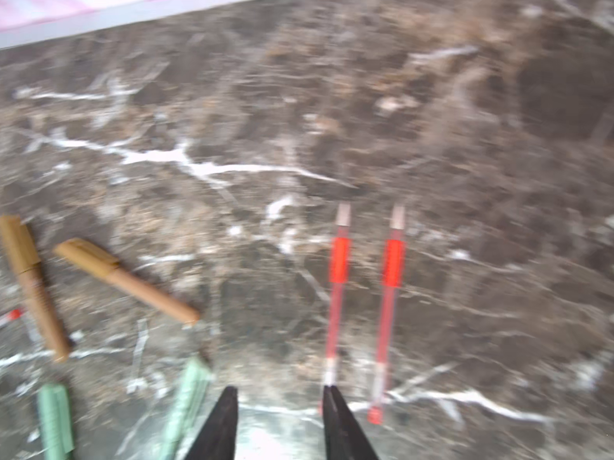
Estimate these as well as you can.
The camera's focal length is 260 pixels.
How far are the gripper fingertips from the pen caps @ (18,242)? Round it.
My estimate: 27 centimeters.
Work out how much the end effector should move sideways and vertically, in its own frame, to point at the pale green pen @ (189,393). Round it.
Go 6 centimeters left and 10 centimeters down.
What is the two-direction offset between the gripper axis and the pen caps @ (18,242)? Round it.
It's 23 centimeters left and 3 centimeters down in the gripper's frame.
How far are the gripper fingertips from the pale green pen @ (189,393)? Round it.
My estimate: 13 centimeters.
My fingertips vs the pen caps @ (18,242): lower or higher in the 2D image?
The fingertips are lower in the 2D image.
